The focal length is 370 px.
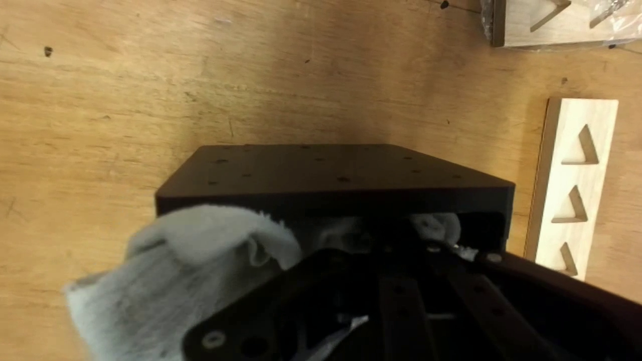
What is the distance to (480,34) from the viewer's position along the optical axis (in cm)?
26.6

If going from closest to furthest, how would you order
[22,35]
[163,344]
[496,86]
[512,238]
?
[163,344], [22,35], [496,86], [512,238]

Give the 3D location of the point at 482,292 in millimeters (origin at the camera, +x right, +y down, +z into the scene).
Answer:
(42, 29, 96)

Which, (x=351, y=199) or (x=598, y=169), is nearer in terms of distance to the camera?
(x=351, y=199)

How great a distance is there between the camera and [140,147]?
0.781ft

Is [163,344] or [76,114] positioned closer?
[163,344]

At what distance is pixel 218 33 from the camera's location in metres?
0.233

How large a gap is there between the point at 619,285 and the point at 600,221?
0.074 meters

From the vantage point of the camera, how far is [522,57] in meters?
0.277

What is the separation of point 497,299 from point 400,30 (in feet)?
0.689

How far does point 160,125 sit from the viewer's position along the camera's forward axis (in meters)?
0.237

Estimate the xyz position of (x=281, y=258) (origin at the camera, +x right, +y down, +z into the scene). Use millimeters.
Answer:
(-15, 27, 132)

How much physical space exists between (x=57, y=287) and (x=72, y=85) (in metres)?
0.133

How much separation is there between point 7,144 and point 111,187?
0.202ft

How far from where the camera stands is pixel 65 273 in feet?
0.805

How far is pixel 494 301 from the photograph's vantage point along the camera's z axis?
0.306 ft

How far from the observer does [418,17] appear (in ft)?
0.836

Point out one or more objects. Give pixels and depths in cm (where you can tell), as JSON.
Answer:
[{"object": "bare wooden strip", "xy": [576, 185], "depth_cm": 29.7}, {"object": "upright black box", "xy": [325, 173]}, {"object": "white towel", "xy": [165, 291]}]
